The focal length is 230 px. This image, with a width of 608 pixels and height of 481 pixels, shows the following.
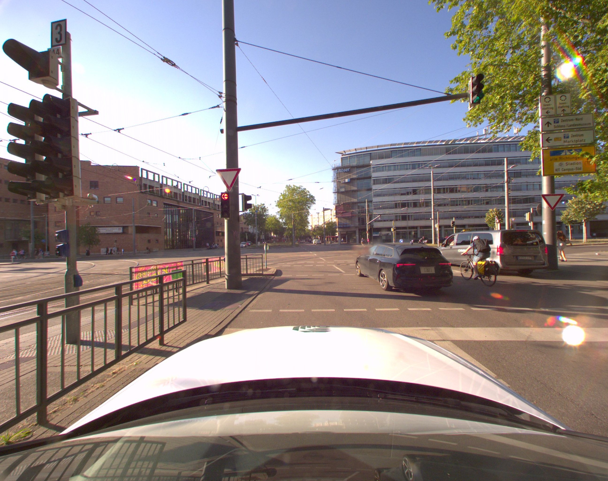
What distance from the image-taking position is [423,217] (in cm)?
5815

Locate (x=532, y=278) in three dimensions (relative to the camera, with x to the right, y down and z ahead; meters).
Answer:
(8.26, 1.43, 8.38)

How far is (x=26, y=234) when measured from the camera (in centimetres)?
4538

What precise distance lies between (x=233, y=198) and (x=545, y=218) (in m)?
79.1

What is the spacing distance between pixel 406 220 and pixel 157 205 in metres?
64.4

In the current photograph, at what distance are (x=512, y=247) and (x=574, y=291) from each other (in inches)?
95.9

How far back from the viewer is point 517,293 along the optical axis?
634 cm

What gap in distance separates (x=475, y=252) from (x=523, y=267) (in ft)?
8.78

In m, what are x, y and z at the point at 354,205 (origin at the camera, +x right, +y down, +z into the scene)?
(12.78, -9.21, 62.85)

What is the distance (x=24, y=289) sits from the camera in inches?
360

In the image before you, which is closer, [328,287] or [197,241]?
[328,287]

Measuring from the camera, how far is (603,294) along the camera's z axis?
604cm

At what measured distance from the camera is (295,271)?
38.1ft

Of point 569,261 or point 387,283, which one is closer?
point 387,283

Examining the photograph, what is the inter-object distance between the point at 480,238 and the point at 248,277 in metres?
8.91

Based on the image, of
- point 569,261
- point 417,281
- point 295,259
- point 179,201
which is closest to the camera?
point 417,281

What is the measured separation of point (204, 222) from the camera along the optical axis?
7399 cm

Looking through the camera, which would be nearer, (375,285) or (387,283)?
(387,283)

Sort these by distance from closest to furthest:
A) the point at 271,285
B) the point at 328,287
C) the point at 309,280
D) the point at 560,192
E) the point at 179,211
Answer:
the point at 328,287
the point at 271,285
the point at 309,280
the point at 560,192
the point at 179,211

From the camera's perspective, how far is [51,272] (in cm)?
1513

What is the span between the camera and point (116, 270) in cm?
1523

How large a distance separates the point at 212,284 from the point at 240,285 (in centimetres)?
157

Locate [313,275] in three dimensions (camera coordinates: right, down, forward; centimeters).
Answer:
(21, 158, 1012)
